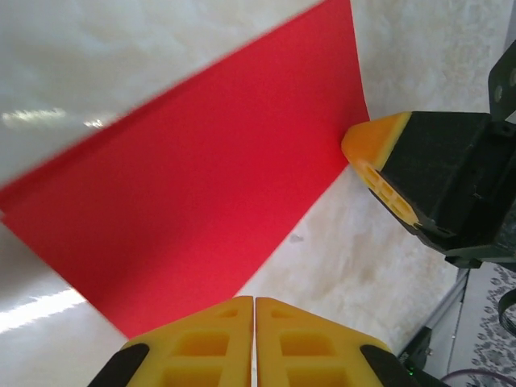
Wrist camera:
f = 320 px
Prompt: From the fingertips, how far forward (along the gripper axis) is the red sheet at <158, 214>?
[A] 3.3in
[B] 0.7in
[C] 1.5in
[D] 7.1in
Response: [C]

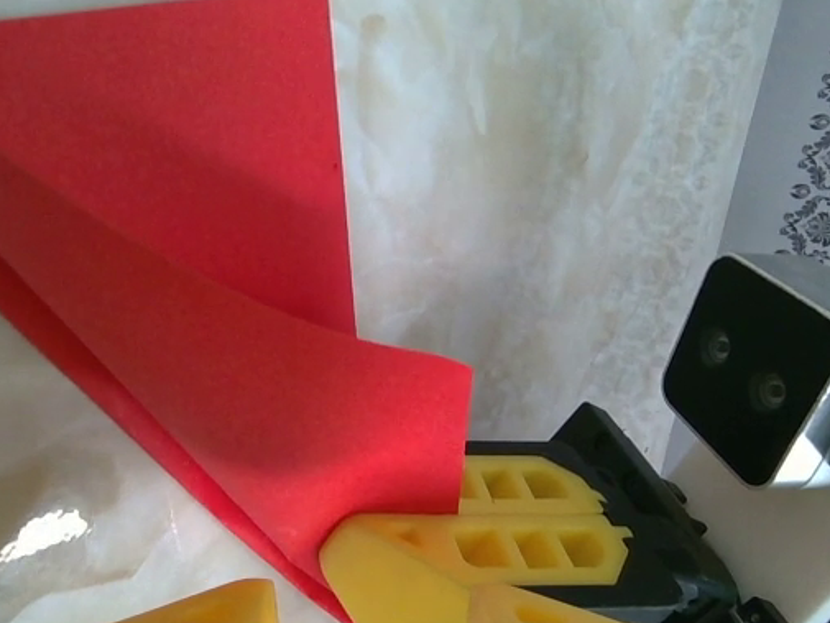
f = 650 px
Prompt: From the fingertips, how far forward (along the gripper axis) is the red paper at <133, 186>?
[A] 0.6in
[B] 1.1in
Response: [B]

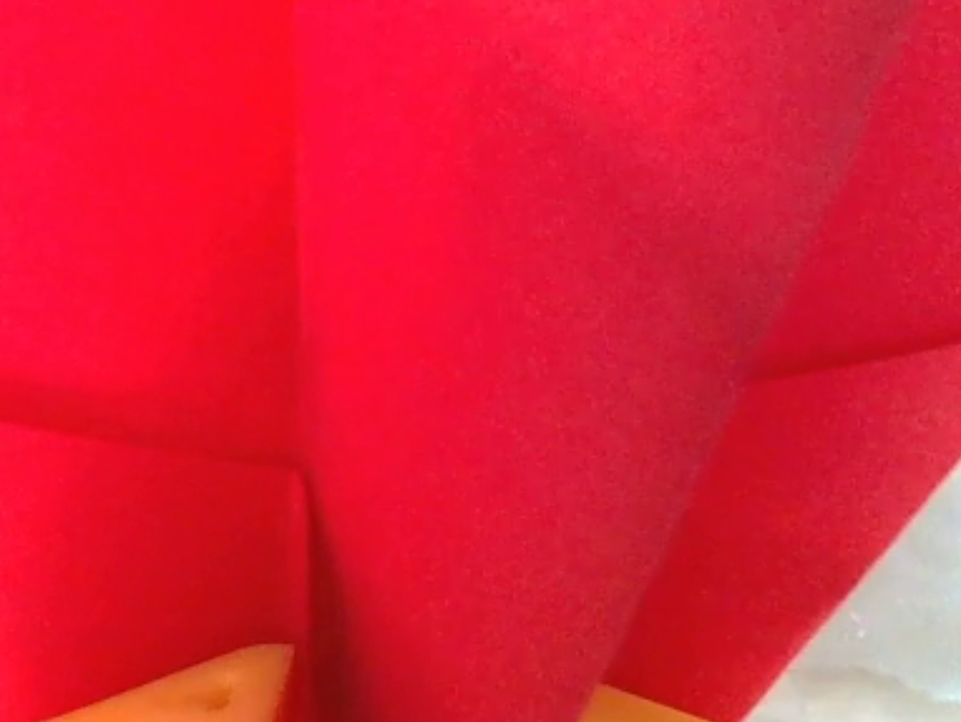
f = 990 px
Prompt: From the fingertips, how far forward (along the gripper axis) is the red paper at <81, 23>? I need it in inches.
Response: 0.3in

